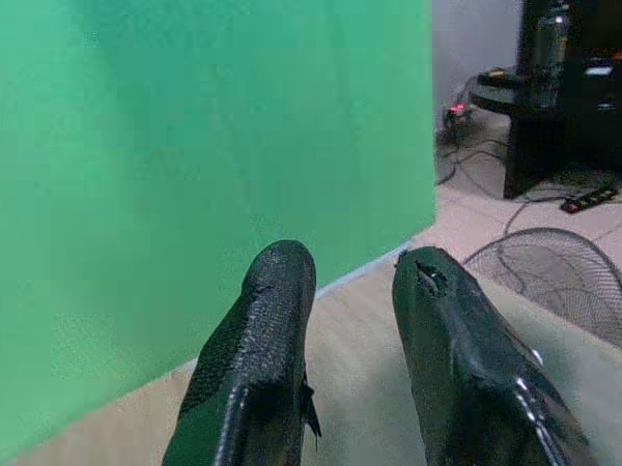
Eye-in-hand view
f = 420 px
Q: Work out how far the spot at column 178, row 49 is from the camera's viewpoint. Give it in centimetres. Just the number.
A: 21
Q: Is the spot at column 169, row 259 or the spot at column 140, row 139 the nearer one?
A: spot at column 140, row 139
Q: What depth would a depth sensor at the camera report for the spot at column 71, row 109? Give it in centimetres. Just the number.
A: 20
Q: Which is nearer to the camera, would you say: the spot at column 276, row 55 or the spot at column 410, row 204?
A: spot at column 276, row 55
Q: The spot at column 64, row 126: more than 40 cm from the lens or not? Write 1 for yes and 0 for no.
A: 0
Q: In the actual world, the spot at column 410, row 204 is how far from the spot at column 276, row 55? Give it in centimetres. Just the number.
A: 17
